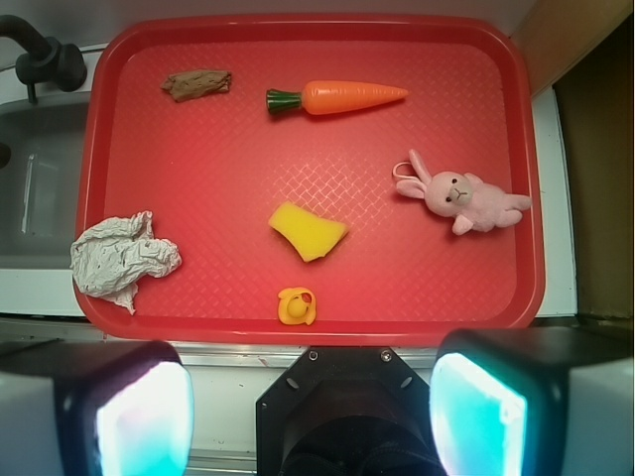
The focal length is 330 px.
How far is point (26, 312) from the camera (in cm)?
35.7
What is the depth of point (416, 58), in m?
0.357
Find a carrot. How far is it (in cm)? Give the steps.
Location: (320, 96)
Edges: (267, 97), (403, 97)
Span in pixels = 403 - 267 = 136 px
Physical span ≈ 14.6 cm
Depth = focal length * physical span / span in pixels = 330 * 14.6 / 136 = 35.4 cm
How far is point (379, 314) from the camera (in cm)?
33.2
